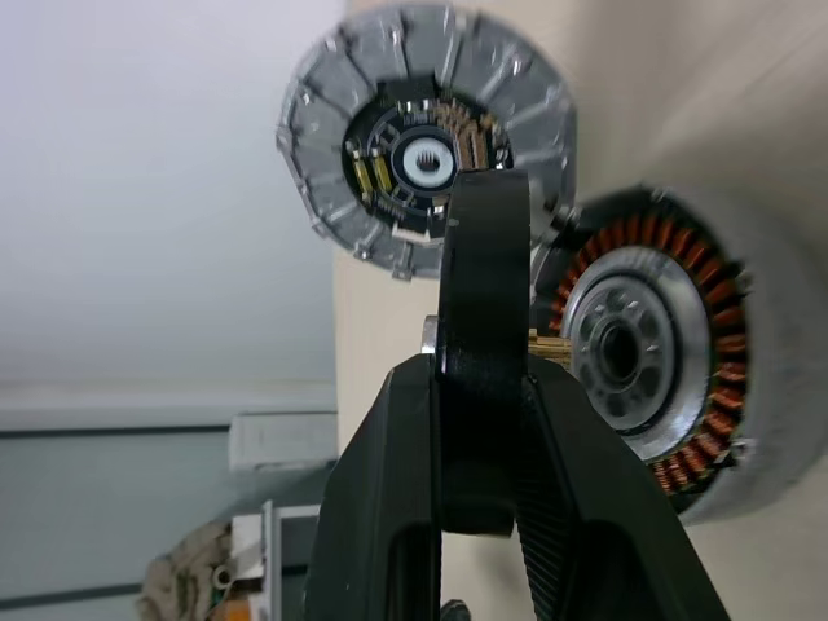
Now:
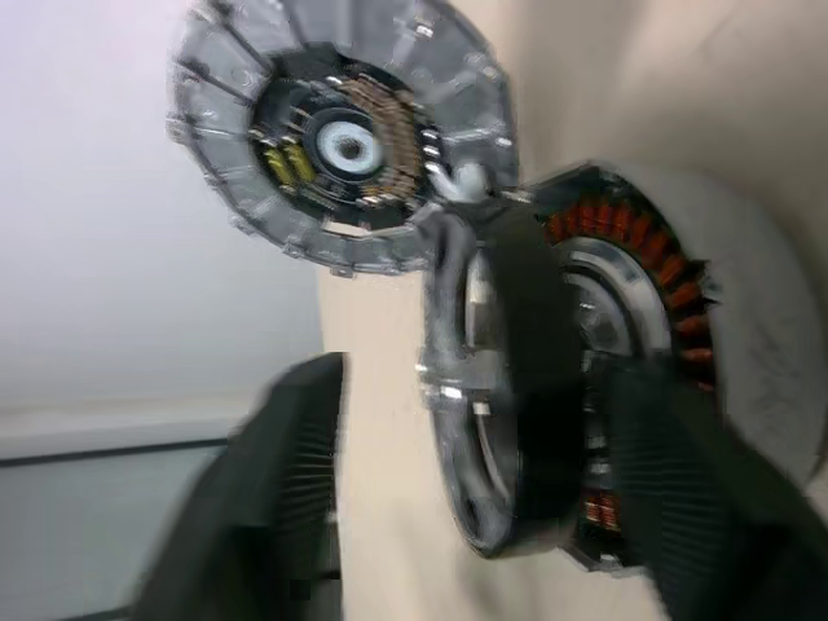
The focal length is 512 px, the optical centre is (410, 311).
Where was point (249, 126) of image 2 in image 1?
[343, 138]
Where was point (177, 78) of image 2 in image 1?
[296, 94]
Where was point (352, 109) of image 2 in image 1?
[437, 129]
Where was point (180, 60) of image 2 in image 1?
[302, 80]
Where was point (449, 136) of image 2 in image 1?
[519, 156]
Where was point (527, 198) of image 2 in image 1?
[579, 212]
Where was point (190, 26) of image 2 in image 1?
[318, 52]
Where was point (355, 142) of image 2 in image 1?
[434, 158]
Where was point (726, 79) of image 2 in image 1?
[762, 125]
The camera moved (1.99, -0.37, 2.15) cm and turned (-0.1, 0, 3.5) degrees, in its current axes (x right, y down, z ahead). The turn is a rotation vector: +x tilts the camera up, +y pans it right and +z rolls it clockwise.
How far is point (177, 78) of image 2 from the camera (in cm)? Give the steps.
Same point in image 1: (296, 94)
Lens distortion: small
Corrected for the turn = (296, 94) rotated by (0.1, 0, -3.5) degrees = (283, 100)
Parallax in x = 283 − 177 = 106 px
Pixels from centre = 283 − 410 = -127 px
Depth = (focal length × move right − pixels from centre × move ahead) ÷ parallax = (512 × 1.99 − (-127) × 2.15) ÷ 106 = (1018.88 − (-273.05)) ÷ 106 = 1291.93 ÷ 106 = 12.2 cm
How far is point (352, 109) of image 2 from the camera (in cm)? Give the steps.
Same point in image 1: (437, 129)
Lens distortion: small
Corrected for the turn = (437, 129) rotated by (0.1, 0, -3.5) degrees = (426, 127)
Parallax in x = 426 − 352 = 74 px
Pixels from centre = 426 − 410 = 16 px
Depth = (focal length × move right − pixels from centre × move ahead) ÷ parallax = (512 × 1.99 − 16 × 2.15) ÷ 74 = (1018.88 − 34.4) ÷ 74 = 984.48 ÷ 74 = 13.3 cm
